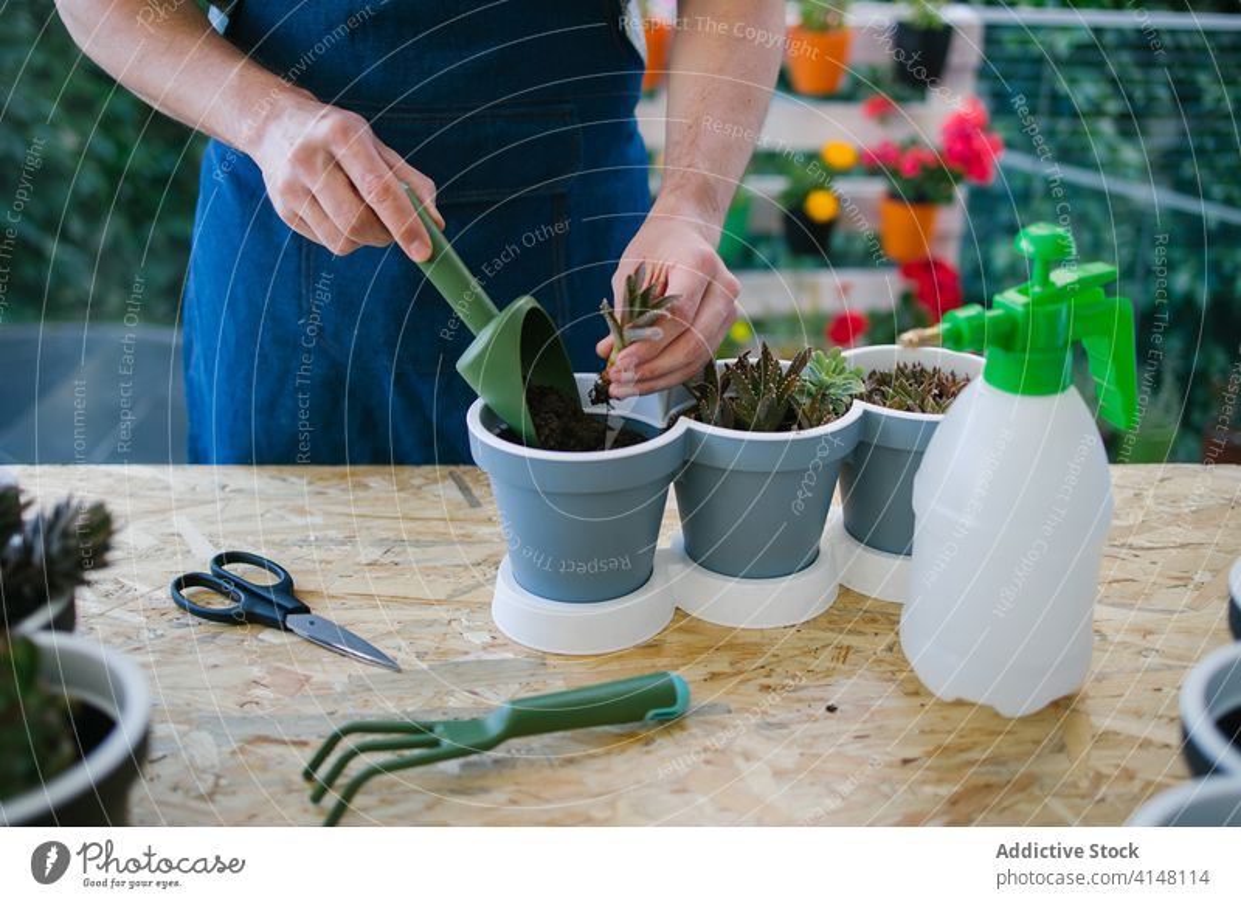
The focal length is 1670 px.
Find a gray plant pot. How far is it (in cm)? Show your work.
Position in the image: (579, 506)
Edges: (475, 461), (658, 532)
Span in pixels = √((658 - 475)² + (532 - 461)²) = 196 px
Physical span ≈ 11.9 cm
Distance = focal length · physical span / span in pixels = 1670 · 11.9 / 196 = 101.4 cm
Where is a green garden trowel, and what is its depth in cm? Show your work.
Position in the image: (500, 337)
Edges: (407, 188), (537, 442)
Span in pixels = √((537 - 407)² + (442 - 188)²) = 285 px
Physical span ≈ 17.8 cm
Distance = focal length · physical span / span in pixels = 1670 · 17.8 / 285 = 104.3 cm
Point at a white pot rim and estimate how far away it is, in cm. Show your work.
Position in the image: (568, 455)
Edges: (470, 433), (675, 441)
Span in pixels = √((675 - 470)² + (441 - 433)²) = 205 px
Physical span ≈ 12.4 cm
Distance = focal length · physical span / span in pixels = 1670 · 12.4 / 205 = 101.0 cm
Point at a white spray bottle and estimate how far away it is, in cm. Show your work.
Position in the image: (1018, 491)
Edges: (981, 700), (1064, 230)
Span in pixels = √((1064 - 981)² + (700 - 230)²) = 477 px
Physical span ≈ 26.9 cm
Distance = focal length · physical span / span in pixels = 1670 · 26.9 / 477 = 94.2 cm
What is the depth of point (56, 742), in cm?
80.0
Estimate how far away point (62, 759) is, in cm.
80.0
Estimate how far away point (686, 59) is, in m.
1.259
